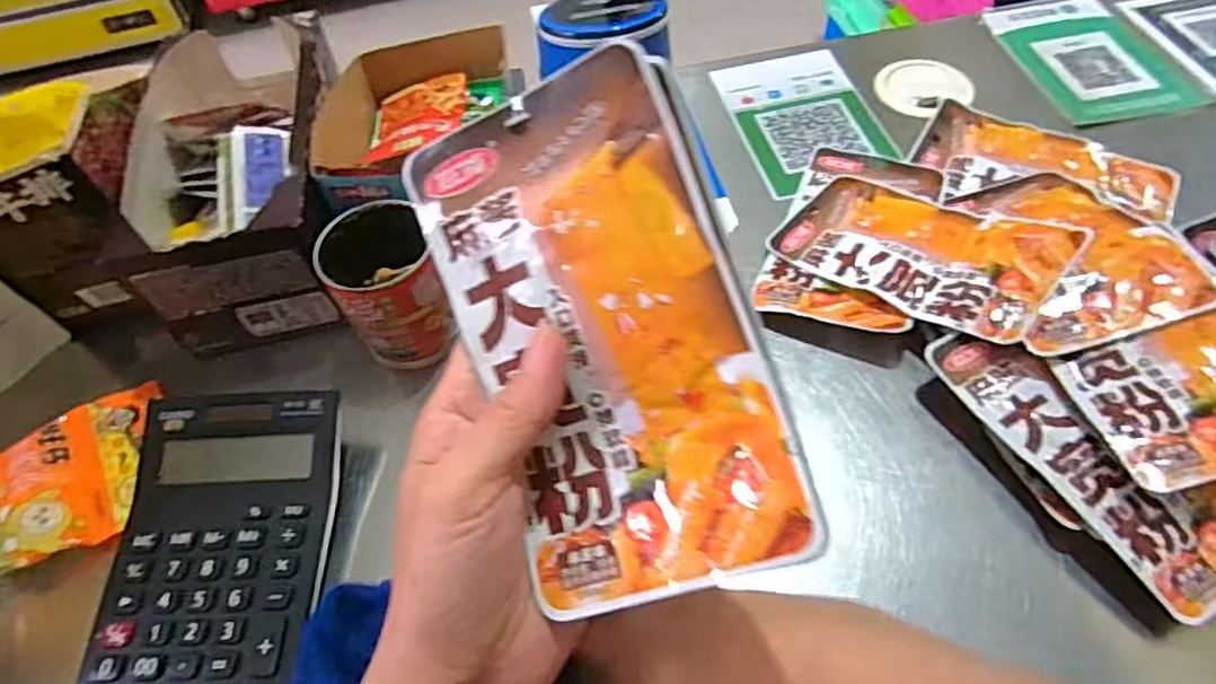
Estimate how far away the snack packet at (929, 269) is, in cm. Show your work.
Edges: (778, 228), (1055, 291)
Real span ≈ 16.5 cm
Span in pixels = sqrt((1055 - 778)^2 + (291 - 228)^2) = 284 px
Focal length ≈ 700 px
Depth = focal length * real span / span in pixels = 700 * 16.5 / 284 = 40.7 cm
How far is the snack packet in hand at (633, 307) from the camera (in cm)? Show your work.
Edges: (538, 83), (699, 588)
Real span ≈ 15.9 cm
Span in pixels = sqrt((699 - 538)^2 + (588 - 83)^2) = 530 px
Depth = focal length * real span / span in pixels = 700 * 15.9 / 530 = 21.0 cm
